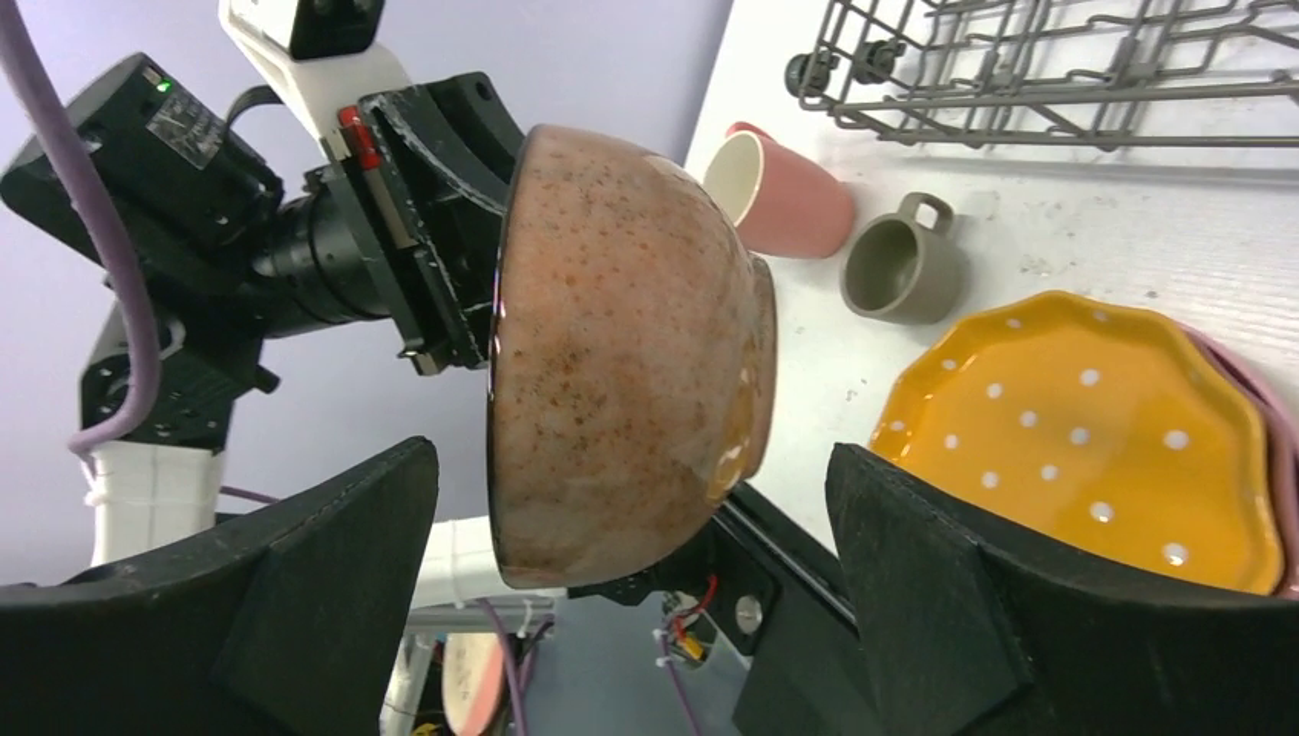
1. From this vantage point, how far off is the dish rack? Give it in cm. No need to be exact. Write numbers in words.
forty-four centimetres
2. the depth at the terracotta bowl @ 633,321? Give it in cm. No need to be exact. Write numbers in words.
fourteen centimetres
3. Estimate the actual length of the terracotta bowl @ 633,321. Give it in cm. No need to be exact. Write numbers in words.
eleven centimetres
